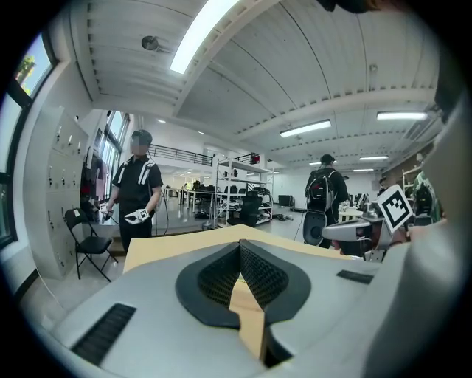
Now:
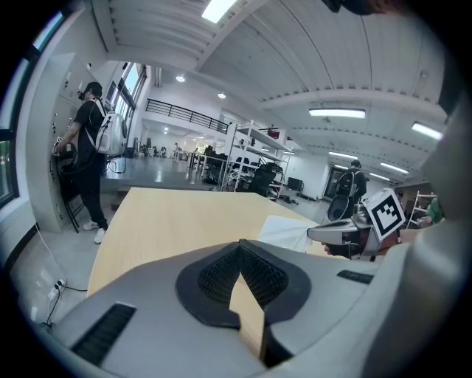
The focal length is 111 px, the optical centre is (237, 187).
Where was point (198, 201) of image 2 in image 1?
[189, 243]
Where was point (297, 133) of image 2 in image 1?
[275, 153]
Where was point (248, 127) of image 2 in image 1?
[228, 160]
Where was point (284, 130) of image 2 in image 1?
[263, 154]
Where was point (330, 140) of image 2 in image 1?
[307, 152]
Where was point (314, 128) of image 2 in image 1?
[290, 146]
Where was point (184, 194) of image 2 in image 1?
[177, 239]
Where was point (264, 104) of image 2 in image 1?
[239, 136]
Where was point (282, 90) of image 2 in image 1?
[253, 120]
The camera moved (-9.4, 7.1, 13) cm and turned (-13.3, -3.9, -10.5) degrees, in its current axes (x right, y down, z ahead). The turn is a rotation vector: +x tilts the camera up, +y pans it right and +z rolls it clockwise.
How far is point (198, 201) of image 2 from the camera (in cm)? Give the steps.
Match in image 1: (189, 243)
Lens distortion: too large to triangulate
Estimated depth ≈ 58.6 cm
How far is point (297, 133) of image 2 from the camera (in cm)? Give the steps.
Match in image 1: (275, 153)
Lens distortion: too large to triangulate
Estimated depth ≈ 376.5 cm
